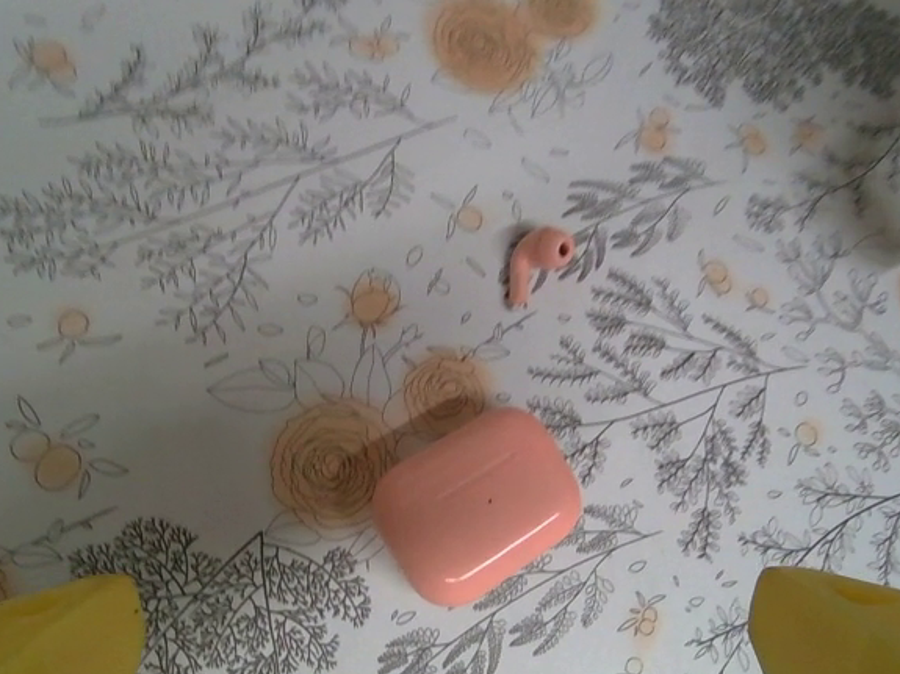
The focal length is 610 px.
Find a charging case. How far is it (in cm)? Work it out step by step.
Location: (476, 504)
Opposite edges: (394, 557), (562, 457)
Apparent span = √((562 - 394)² + (557 - 457)²) = 196 px
Actual span ≈ 5.8 cm
Distance from the camera = focal length × actual span / apparent span = 610 × 5.8 / 196 = 18.1 cm
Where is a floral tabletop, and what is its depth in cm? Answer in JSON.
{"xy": [163, 391], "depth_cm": 18.2}
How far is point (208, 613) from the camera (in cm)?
17.0
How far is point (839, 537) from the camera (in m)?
0.218
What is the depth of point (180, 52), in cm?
21.1
